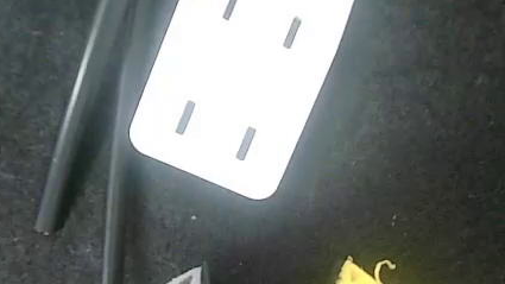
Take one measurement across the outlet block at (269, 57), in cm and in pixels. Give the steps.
Physical size ~ 2.9 cm
Endpoints: (172, 18), (323, 79)
Apparent size = sqrt((323 - 172)**2 + (79 - 18)**2) = 163 px
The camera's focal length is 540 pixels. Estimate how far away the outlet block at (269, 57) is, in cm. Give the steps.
Depth = focal length * physical size / apparent size = 540 * 2.9 / 163 = 9.6 cm
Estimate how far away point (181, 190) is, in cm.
12.4
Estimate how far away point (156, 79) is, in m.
0.097
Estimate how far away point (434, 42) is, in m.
0.121
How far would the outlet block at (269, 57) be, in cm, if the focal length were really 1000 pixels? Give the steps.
Depth = focal length * physical size / apparent size = 1000 * 2.9 / 163 = 17.8 cm
